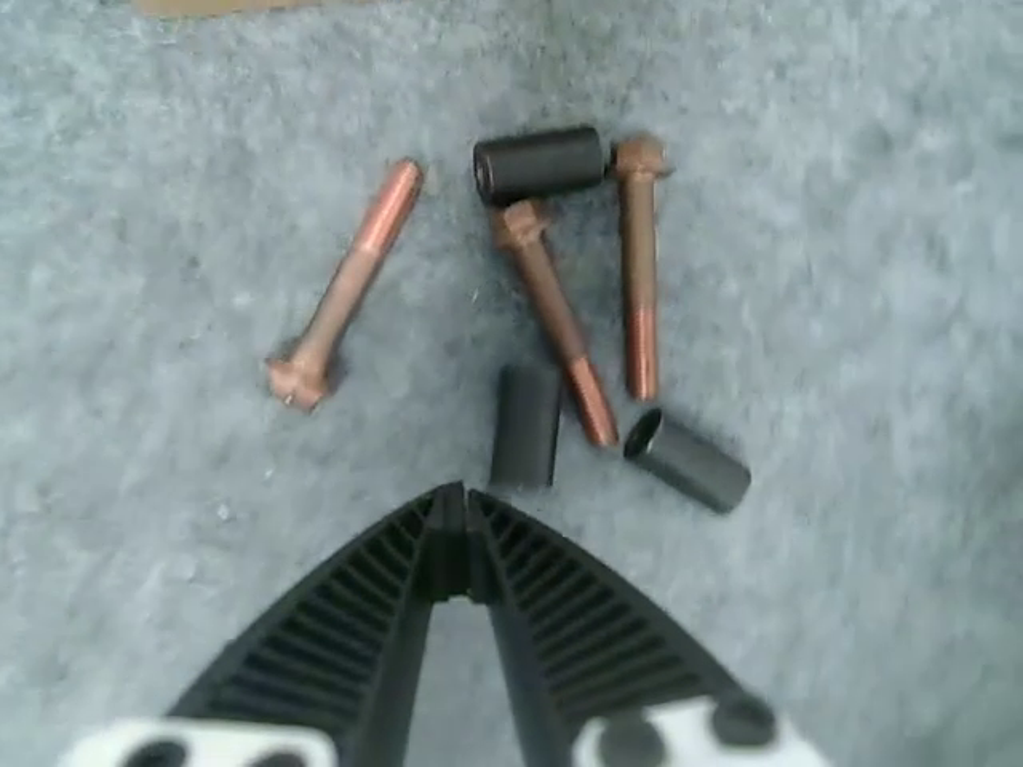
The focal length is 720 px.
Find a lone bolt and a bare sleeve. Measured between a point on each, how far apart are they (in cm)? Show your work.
Lone bolt: at (344, 288), depth ~ 17.0 cm
Bare sleeve: at (526, 422), depth ~ 17.9 cm
Offset across the image ~ 5.4 cm
Depth offset = 17.9 - 17.0 = 0.9 cm
Total distance = sqrt(offset across the image**2 + depth offset**2) = sqrt(5.4**2 + 0.9**2) = 5.5 cm
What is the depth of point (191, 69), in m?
0.156
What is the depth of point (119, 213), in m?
0.159
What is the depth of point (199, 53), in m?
0.156
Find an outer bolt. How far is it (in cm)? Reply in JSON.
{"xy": [640, 264], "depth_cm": 18.1}
